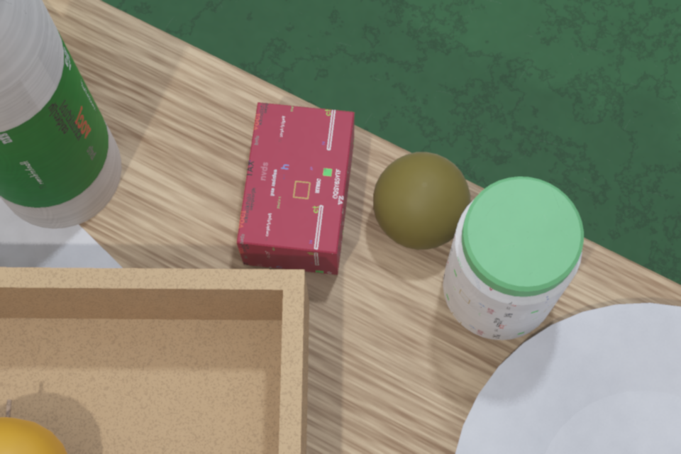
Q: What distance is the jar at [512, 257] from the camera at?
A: ~0.581 m
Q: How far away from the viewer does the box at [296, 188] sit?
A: ~0.660 m
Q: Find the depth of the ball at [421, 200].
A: ~0.648 m
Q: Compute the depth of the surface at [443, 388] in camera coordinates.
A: ~0.672 m
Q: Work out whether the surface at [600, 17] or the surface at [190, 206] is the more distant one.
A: the surface at [600, 17]
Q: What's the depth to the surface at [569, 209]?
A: ~0.588 m
